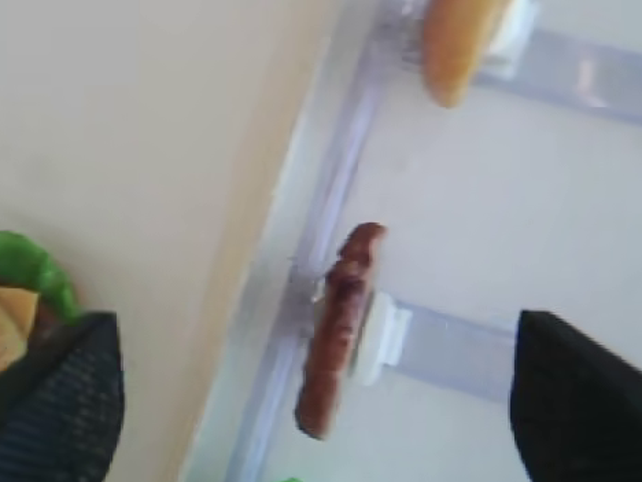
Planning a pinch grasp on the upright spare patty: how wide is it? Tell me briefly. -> Probably around 0.7 inches.
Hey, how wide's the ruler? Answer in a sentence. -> This photo doesn't show any ruler.
